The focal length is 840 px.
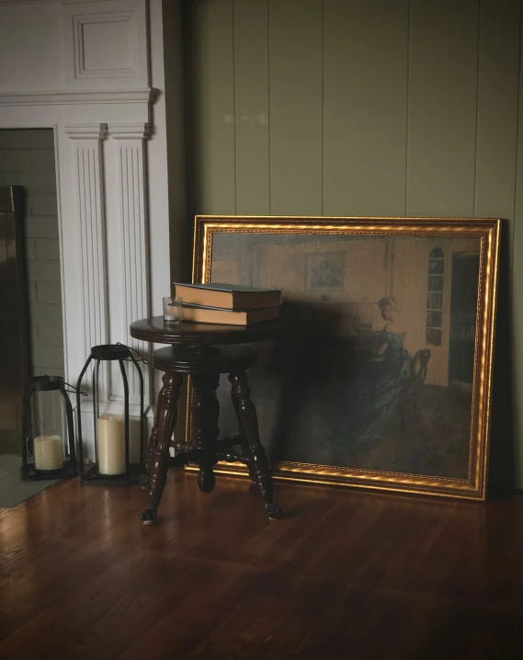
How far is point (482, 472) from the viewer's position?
10.8 ft

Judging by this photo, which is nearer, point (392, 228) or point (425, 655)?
point (425, 655)

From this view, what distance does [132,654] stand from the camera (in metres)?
2.22

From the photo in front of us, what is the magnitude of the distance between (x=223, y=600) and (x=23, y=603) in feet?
1.95

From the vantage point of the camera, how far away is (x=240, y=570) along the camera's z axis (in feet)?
8.90

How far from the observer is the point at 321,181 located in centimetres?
350

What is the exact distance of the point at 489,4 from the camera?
10.4ft

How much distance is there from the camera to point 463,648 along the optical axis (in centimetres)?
225

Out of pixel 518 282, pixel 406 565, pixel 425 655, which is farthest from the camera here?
pixel 518 282

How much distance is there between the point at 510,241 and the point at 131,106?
164cm

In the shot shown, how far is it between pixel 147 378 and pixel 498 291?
152 cm

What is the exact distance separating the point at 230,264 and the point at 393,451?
104 cm

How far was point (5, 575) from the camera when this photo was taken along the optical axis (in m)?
2.69

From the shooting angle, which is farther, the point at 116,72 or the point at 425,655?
the point at 116,72

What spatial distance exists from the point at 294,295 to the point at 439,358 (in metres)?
0.65

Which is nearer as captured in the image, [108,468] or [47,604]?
[47,604]

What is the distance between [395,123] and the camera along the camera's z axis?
11.0 feet

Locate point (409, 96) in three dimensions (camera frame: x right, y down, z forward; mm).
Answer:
(584, -919, 3328)

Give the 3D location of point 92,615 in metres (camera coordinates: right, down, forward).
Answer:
(-0.49, 0.82, 2.43)

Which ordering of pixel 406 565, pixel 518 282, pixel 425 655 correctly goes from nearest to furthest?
pixel 425 655 → pixel 406 565 → pixel 518 282

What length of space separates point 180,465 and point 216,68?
168cm

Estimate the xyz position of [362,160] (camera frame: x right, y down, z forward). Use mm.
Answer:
(411, -689, 3428)

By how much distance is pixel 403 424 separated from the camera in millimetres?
3398
